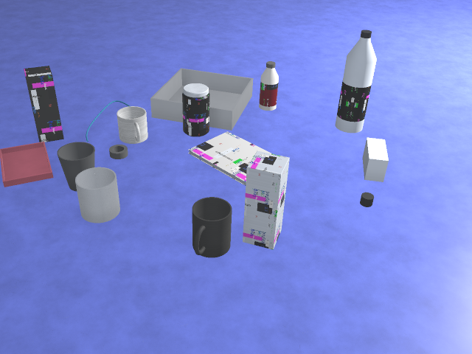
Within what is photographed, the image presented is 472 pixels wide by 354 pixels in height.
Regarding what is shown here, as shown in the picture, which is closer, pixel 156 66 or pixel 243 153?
pixel 243 153

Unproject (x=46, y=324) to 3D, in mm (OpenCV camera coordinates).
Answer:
(-348, 271, 898)

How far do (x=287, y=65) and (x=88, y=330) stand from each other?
1439 millimetres

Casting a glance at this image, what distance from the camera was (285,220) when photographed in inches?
46.39

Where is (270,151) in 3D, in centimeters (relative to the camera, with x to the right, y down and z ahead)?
(10.1, -7.5, 144.3)

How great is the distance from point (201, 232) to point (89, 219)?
0.998 feet

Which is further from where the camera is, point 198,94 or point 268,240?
point 198,94

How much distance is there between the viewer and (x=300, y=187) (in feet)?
4.25

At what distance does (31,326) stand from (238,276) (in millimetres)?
404

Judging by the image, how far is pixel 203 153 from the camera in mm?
1399

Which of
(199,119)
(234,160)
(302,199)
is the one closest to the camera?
(302,199)

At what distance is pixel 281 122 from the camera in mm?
1602

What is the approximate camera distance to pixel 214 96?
1736mm

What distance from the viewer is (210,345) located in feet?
2.87

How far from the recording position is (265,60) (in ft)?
6.78

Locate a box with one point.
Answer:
[44, 103]

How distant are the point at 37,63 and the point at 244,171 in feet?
3.64

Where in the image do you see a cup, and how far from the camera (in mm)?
(78,164), 1187 mm

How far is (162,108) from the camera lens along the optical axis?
61.59 inches
